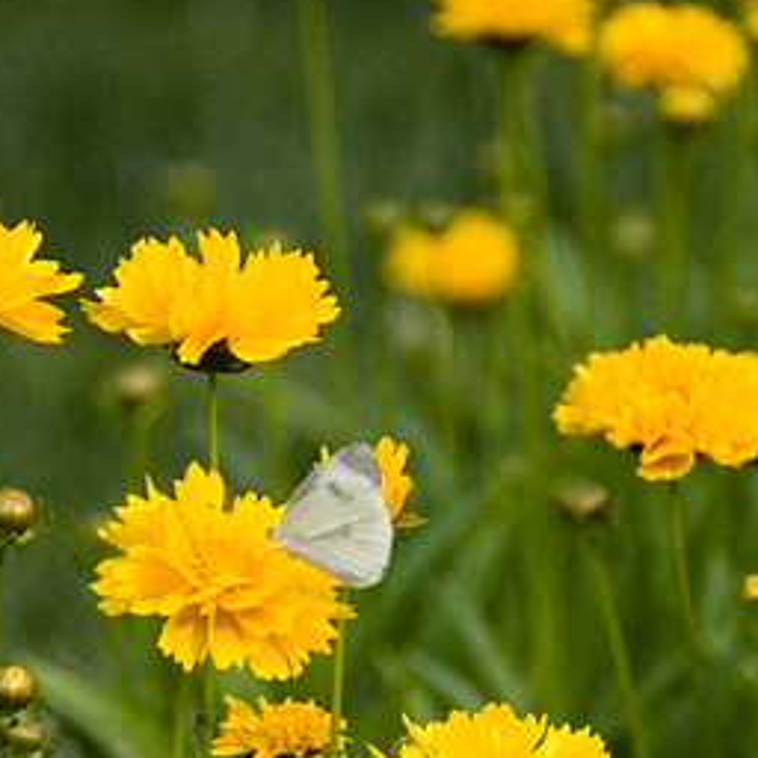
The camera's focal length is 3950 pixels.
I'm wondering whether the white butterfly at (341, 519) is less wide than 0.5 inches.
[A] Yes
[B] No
[B] No
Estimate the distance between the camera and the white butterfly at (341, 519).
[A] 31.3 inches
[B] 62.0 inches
[A] 31.3 inches
